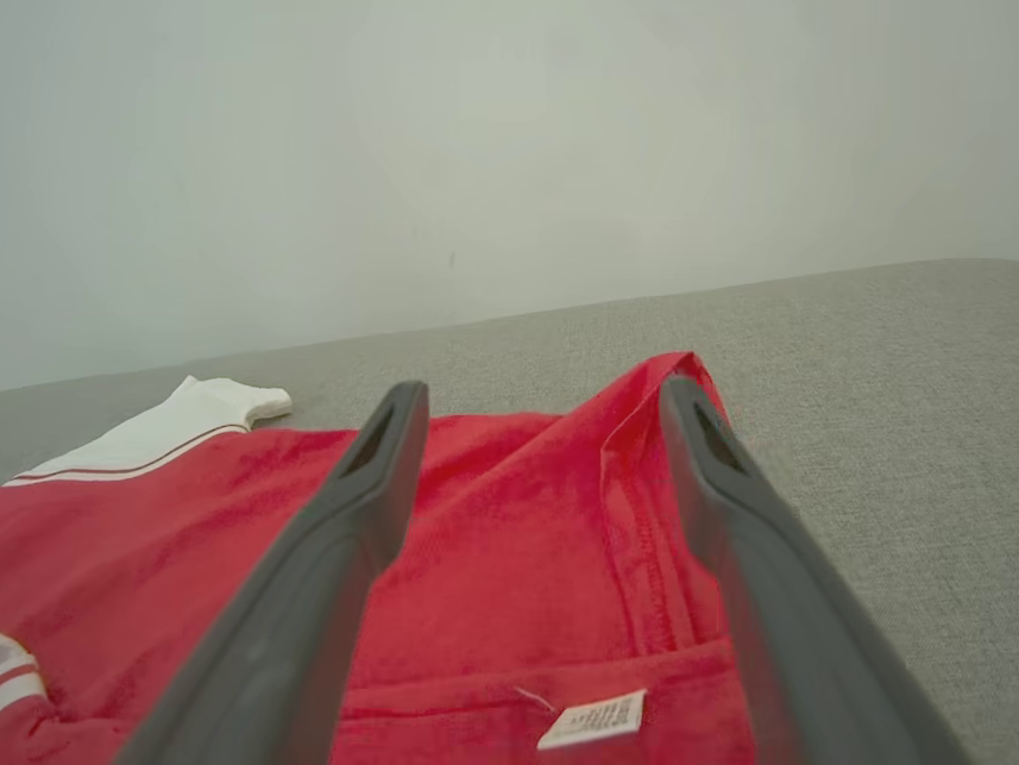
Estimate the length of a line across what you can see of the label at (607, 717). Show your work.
Physical size: about 2.8 cm
Endpoints: (545, 734), (642, 709)
Size in pixels = sqrt((642 - 545)^2 + (734 - 709)^2) = 100 px
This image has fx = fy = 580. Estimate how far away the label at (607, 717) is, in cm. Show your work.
Depth = focal length * physical size / size in pixels = 580 * 2.8 / 100 = 16.2 cm
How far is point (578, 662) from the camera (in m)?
0.193
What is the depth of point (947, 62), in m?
0.519
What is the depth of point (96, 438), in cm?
38.1
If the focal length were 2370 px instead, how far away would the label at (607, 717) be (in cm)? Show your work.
Depth = focal length * physical size / size in pixels = 2370 * 2.8 / 100 = 66.4 cm
